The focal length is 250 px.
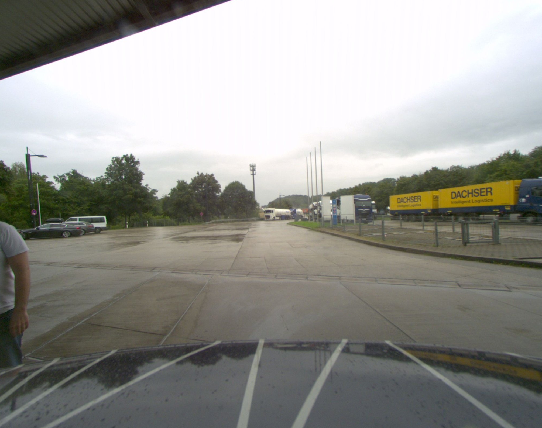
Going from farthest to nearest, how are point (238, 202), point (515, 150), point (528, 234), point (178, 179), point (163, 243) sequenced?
1. point (238, 202)
2. point (178, 179)
3. point (515, 150)
4. point (163, 243)
5. point (528, 234)

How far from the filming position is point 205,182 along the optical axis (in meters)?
59.0

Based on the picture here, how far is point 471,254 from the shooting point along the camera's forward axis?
8139mm

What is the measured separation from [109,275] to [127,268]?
2.46ft

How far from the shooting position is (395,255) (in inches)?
366

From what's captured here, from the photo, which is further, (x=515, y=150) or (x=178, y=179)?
(x=178, y=179)

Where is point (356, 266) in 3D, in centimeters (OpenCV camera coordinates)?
(254, 160, 750)

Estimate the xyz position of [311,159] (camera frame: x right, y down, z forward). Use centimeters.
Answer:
(546, -751, 3429)

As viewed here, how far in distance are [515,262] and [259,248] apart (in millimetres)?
8767

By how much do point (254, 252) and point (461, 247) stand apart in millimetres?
7987

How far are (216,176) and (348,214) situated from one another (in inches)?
1812

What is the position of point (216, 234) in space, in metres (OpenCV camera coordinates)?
(-4.90, 1.82, 21.43)

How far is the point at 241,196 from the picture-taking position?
63600 millimetres

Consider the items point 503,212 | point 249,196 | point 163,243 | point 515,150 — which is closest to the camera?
point 163,243

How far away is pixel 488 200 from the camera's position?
24.6 metres

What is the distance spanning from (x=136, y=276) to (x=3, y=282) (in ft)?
20.0

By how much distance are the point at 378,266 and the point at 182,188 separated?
53094 mm

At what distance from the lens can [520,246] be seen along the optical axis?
9182 millimetres

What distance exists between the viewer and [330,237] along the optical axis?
16.5 m

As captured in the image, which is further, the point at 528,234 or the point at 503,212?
the point at 503,212

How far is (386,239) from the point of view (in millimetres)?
12757

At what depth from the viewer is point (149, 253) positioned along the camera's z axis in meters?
11.1

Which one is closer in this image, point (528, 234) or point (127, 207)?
point (528, 234)
